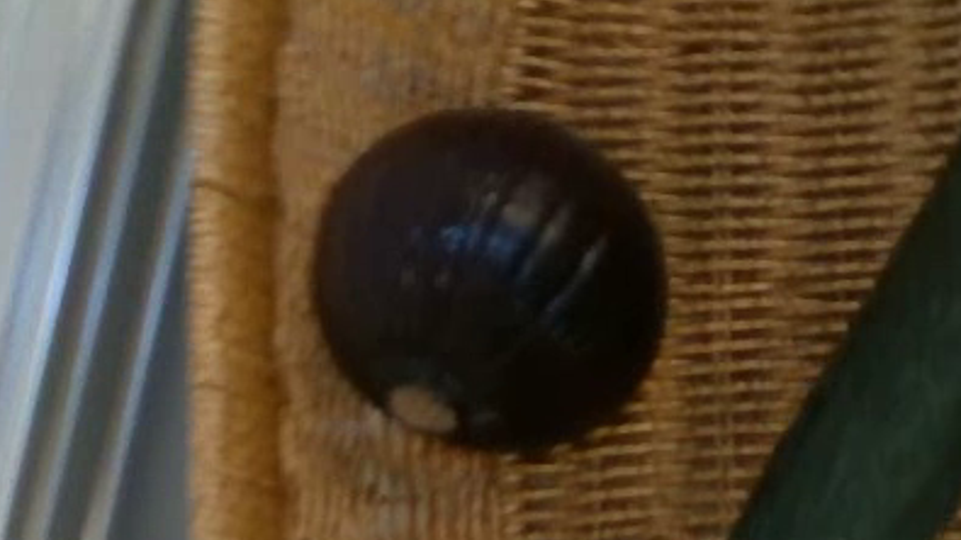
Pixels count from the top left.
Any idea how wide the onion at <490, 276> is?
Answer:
It's about 78 millimeters across.
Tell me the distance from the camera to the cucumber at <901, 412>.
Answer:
It's 293 millimeters away.
